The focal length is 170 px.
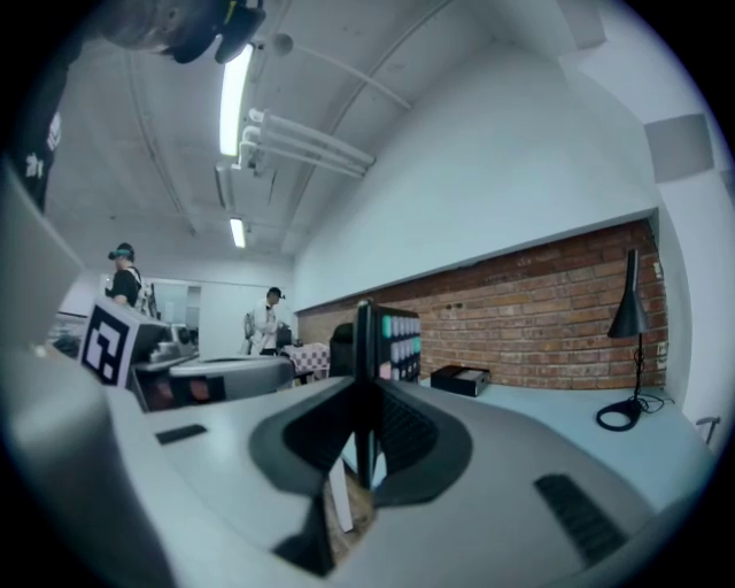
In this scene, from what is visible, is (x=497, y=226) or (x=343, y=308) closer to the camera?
(x=497, y=226)

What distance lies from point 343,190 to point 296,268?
268.5 centimetres

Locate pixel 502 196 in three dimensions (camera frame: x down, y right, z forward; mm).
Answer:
(-448, 623, 621)

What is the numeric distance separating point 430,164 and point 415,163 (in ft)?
0.55

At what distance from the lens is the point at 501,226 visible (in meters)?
0.64

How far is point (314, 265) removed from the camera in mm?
2895

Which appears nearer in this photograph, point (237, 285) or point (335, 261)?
point (335, 261)

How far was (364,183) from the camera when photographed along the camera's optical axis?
1.68 metres

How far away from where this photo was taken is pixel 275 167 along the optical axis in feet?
6.38

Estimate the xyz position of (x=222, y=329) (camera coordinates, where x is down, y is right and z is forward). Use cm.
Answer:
(85.6, -346.4, 329.7)

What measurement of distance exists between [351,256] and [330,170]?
4.356ft

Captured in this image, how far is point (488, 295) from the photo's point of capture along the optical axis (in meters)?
0.79

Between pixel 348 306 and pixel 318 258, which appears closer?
pixel 348 306

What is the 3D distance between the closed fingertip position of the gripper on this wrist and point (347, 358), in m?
1.39

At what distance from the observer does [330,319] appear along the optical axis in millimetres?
2481

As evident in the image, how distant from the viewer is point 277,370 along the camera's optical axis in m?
0.14

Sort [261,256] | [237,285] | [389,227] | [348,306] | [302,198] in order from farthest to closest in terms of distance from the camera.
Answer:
1. [261,256]
2. [237,285]
3. [302,198]
4. [348,306]
5. [389,227]

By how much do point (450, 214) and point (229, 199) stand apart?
2.68 metres

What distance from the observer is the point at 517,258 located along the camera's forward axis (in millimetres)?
675

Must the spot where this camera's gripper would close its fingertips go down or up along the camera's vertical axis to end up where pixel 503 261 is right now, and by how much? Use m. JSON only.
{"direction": "up", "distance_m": 0.213}

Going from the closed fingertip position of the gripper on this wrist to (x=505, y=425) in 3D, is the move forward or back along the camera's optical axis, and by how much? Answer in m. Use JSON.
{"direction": "back", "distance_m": 0.062}

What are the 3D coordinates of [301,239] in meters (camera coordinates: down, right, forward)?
(-1.254, -1.580, 3.785)

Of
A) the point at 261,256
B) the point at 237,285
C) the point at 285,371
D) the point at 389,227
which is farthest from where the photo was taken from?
the point at 261,256

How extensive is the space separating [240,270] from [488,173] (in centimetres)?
491.3

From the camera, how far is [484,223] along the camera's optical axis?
0.70 metres

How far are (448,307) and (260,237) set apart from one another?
14.418 feet

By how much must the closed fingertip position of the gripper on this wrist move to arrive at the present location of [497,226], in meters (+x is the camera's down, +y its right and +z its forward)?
(-0.355, 0.596, 0.543)
